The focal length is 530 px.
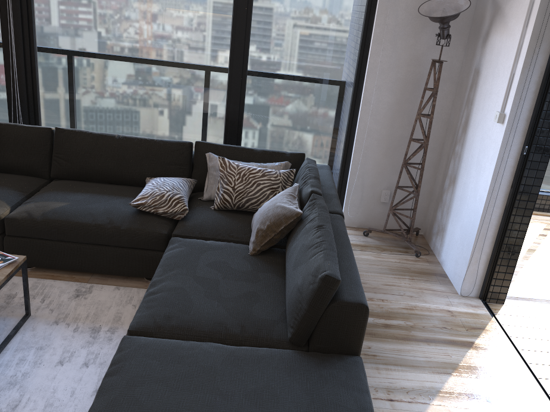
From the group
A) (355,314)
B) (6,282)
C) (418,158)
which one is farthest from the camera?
(418,158)

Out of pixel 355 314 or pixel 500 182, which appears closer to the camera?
pixel 355 314

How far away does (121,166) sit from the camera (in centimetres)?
364

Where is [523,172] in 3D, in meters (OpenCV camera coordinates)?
(1.48, -0.20, 3.14)

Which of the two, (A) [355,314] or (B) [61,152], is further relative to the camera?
(B) [61,152]

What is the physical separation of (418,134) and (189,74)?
1811 millimetres

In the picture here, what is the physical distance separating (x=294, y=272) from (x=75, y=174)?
1977 mm

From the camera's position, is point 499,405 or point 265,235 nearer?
point 499,405

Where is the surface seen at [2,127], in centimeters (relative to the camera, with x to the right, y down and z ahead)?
(-187, -54, 365)

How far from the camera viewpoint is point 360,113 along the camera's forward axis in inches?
159

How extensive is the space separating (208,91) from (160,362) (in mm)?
2565

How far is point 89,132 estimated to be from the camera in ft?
12.1

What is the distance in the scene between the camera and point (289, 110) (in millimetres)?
4116

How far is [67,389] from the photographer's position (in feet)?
7.50

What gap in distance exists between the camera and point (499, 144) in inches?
123

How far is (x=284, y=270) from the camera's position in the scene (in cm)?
276

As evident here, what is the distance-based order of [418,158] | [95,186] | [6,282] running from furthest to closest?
[418,158] → [95,186] → [6,282]

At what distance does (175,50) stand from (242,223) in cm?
156

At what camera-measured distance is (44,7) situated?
3.87 metres

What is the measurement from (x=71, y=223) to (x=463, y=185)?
254 centimetres

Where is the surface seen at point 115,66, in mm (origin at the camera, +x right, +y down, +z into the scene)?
(-1205, -1054, 4013)

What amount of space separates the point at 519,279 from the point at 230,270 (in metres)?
2.36

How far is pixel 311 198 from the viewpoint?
2905 mm
